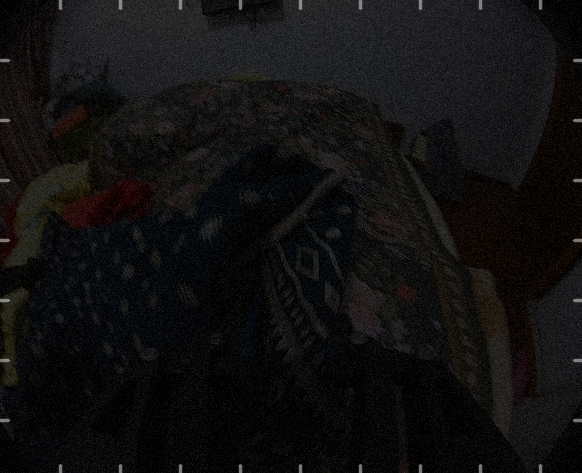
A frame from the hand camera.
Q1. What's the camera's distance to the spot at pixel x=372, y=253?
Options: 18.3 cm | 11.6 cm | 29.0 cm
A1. 18.3 cm

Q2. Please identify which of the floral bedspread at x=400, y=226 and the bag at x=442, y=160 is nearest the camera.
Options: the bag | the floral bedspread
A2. the floral bedspread

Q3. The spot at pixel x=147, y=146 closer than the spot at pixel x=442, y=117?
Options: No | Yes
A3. Yes

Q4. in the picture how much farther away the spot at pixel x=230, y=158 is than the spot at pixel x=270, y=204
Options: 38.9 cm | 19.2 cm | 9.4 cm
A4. 19.2 cm

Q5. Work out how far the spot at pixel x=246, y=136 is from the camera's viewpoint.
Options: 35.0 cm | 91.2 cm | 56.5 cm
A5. 35.0 cm

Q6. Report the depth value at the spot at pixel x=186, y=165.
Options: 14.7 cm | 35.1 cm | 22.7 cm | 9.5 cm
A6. 35.1 cm

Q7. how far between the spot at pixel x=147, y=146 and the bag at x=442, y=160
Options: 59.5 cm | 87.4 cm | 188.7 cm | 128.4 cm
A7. 128.4 cm

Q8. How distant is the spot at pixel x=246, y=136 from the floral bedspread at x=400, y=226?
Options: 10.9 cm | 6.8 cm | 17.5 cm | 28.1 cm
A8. 28.1 cm

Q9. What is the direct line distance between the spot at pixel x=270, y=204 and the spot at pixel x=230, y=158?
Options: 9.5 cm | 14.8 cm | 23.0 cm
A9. 23.0 cm

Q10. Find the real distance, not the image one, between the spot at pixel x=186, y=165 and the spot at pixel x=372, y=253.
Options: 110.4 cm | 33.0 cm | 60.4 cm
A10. 33.0 cm

